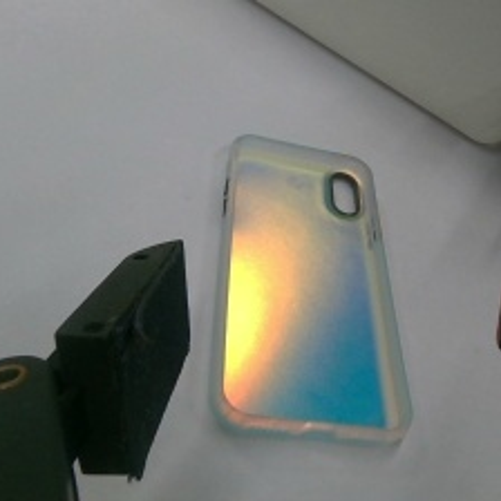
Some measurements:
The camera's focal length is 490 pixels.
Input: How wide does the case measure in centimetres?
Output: 7.8 cm
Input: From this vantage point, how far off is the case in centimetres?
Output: 20.5 cm
